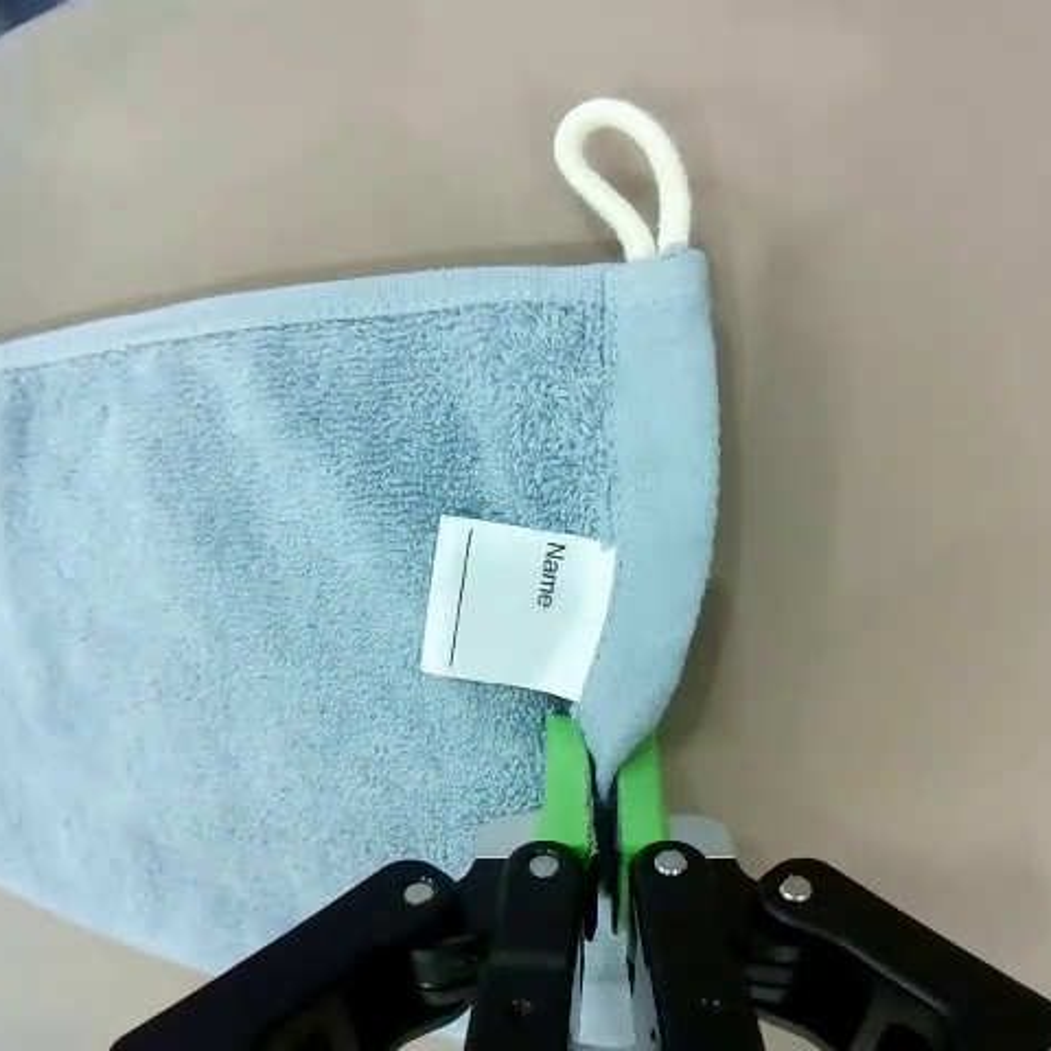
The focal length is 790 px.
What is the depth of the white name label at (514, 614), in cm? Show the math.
Real span: about 2.8 cm
Edge pixels: (502, 681), (530, 530)
Apparent span = sqrt((530 - 502)^2 + (681 - 530)^2) = 154 px
Distance from the camera = focal length * real span / apparent span = 790 * 2.8 / 154 = 14.4 cm
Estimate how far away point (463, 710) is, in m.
0.159
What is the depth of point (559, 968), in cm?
8.4
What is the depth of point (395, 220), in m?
0.149
